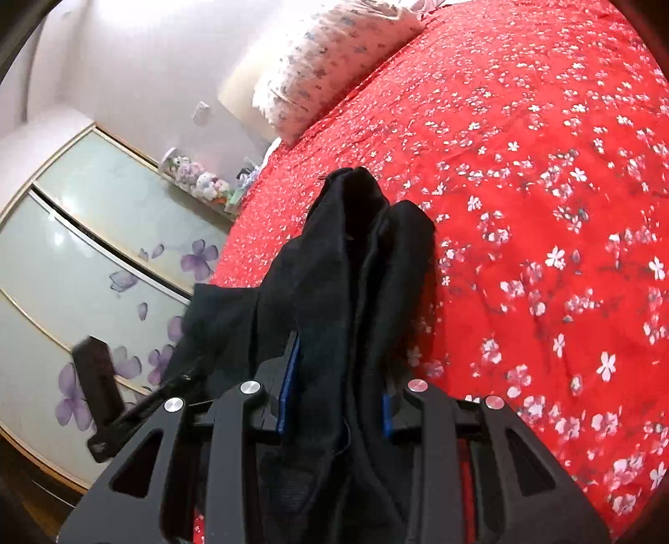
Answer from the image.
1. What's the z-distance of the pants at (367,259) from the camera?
I'd estimate 115 millimetres.
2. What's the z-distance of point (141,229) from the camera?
I'd estimate 1529 millimetres.
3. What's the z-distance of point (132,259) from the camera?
I'd estimate 1416 millimetres.
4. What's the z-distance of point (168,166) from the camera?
I'd estimate 1630 millimetres.
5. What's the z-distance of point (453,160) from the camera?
I'd estimate 167 millimetres.
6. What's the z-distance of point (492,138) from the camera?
I'd estimate 142 millimetres.
